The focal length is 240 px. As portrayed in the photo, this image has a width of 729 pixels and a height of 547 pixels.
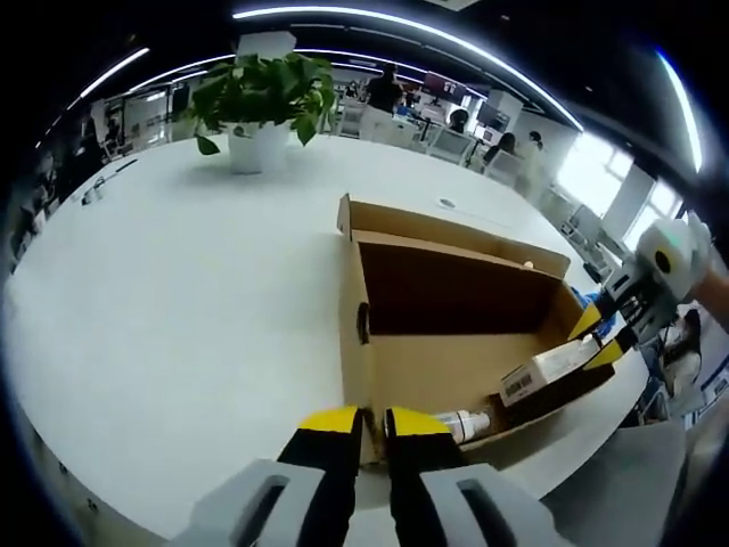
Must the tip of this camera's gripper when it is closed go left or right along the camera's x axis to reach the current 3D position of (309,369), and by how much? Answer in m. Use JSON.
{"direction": "left", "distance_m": 0.056}

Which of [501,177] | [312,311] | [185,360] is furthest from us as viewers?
[501,177]

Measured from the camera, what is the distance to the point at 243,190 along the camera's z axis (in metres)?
0.380

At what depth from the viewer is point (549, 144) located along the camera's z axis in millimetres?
3291

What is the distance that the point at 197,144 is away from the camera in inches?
13.99

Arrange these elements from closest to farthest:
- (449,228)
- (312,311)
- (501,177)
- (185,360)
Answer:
(185,360) → (312,311) → (449,228) → (501,177)

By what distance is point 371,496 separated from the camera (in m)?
0.137

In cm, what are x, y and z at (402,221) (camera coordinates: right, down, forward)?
(3.9, -11.1, 33.9)

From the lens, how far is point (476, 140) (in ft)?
8.995

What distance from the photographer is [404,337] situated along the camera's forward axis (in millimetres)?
243

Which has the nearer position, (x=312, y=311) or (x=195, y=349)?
(x=195, y=349)

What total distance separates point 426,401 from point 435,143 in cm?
269.3

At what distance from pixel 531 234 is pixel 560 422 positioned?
605 millimetres

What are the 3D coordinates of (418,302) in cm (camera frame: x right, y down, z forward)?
(4.3, 0.5, 24.1)

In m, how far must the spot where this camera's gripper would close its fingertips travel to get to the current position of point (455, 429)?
0.089

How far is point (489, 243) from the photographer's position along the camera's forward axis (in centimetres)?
38.5

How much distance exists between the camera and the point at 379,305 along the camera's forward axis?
0.766ft

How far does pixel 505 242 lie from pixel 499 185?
878 mm

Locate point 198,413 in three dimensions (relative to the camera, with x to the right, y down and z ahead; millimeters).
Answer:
(-146, 95, 141)

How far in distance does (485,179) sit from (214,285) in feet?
3.859

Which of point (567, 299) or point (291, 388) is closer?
point (291, 388)

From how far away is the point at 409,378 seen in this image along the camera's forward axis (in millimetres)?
212

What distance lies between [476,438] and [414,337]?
12.1 cm

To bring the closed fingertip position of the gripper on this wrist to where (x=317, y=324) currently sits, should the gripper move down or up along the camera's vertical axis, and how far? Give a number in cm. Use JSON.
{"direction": "up", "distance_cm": 2.4}

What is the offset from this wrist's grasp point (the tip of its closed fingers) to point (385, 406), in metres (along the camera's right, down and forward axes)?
(0.011, 0.041, 0.064)

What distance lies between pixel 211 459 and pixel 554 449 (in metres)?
0.349

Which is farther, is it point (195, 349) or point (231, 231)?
point (231, 231)
